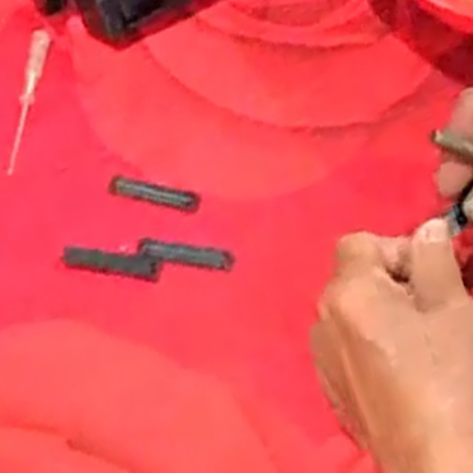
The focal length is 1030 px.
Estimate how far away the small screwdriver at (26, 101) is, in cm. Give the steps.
Edge pixels: (44, 28), (8, 175)
True span parallel to the image plane ≈ 7.8 cm
Span in the image = √((44 - 8)² + (175 - 28)²) = 151 px
Distance from the camera = focal length · true span / span in the image = 1030 · 7.8 / 151 = 53.2 cm
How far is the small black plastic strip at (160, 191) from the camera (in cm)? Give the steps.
Edge pixels: (109, 184), (200, 204)
True span parallel to the image plane ≈ 4.5 cm
Span in the image = √((200 - 109)² + (204 - 184)²) = 93 px
Distance from the camera = focal length · true span / span in the image = 1030 · 4.5 / 93 = 49.8 cm
